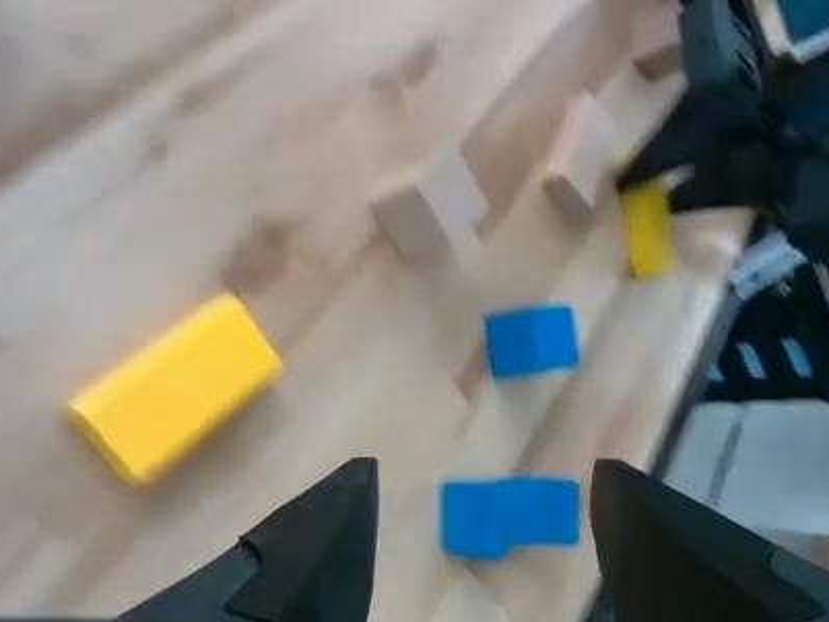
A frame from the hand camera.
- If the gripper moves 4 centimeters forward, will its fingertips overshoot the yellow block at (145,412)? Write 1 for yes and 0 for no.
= 0
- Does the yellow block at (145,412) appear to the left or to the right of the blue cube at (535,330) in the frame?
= left
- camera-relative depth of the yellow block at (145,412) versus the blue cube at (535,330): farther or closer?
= closer
